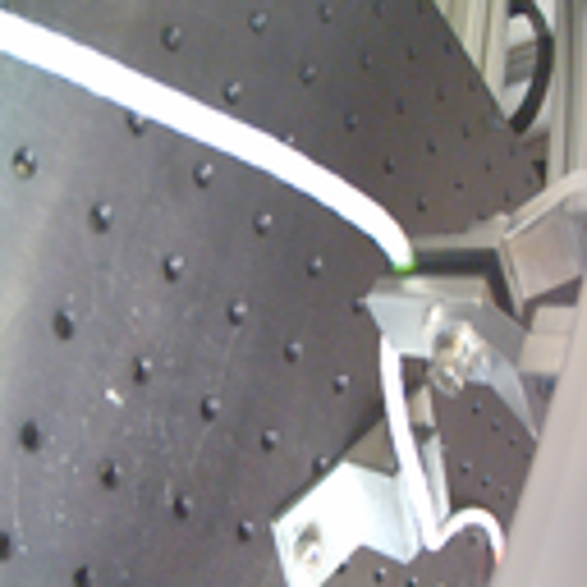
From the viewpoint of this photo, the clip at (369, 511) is 7 inches away.
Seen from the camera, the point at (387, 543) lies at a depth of 7 inches.
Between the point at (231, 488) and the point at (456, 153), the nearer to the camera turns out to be the point at (231, 488).
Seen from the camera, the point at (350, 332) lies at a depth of 7 inches.
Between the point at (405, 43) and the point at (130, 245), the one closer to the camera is the point at (130, 245).
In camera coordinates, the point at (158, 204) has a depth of 5 inches.
